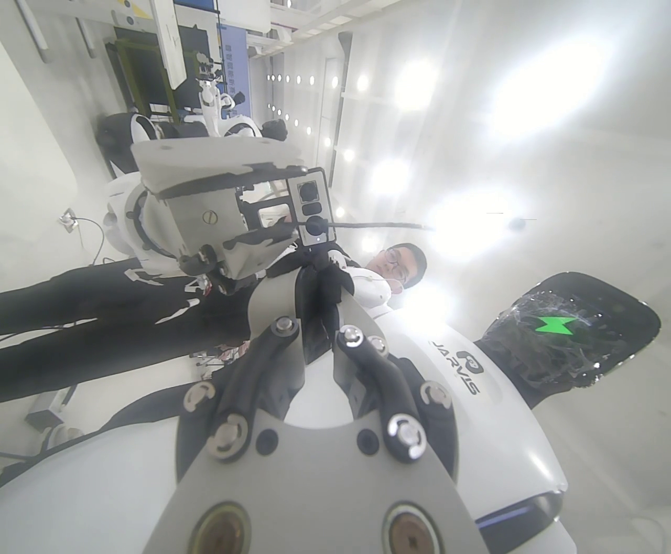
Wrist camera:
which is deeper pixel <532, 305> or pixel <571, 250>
Pixel <571, 250>

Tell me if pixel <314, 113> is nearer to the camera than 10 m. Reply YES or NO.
YES

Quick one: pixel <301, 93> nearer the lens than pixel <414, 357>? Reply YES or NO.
NO

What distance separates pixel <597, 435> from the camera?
About 2.66 m

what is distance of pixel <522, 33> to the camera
About 2.76 m

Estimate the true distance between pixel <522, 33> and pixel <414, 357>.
About 4.44 m

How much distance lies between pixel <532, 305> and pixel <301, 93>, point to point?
About 7.49 m

